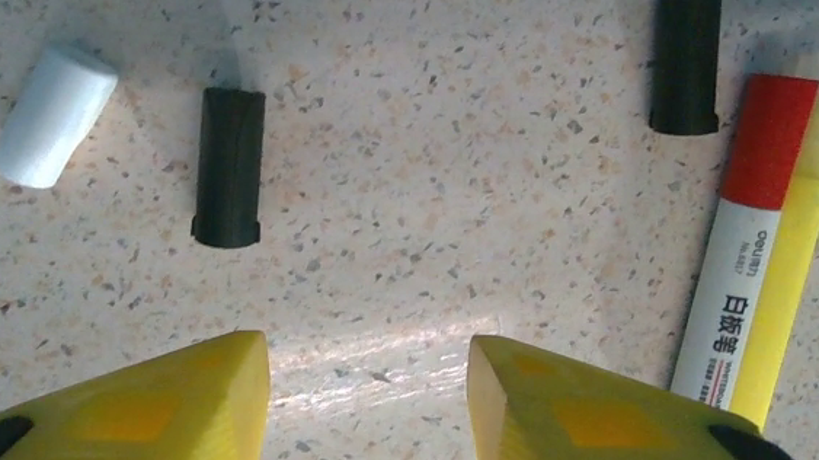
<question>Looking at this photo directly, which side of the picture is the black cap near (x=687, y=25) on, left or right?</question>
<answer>right</answer>
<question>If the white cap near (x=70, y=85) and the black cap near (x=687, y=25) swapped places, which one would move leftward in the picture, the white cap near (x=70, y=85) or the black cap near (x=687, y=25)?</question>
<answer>the black cap</answer>
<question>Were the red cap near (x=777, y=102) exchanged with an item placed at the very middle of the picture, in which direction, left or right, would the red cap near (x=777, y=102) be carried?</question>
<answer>left</answer>
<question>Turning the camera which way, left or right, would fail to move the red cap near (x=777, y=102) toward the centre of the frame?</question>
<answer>left</answer>
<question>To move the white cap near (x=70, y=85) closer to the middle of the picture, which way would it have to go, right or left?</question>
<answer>right</answer>
